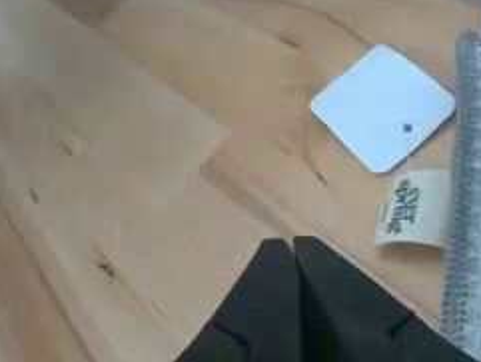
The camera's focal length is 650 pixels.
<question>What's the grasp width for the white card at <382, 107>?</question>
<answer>I'd put it at 3.6 cm.</answer>
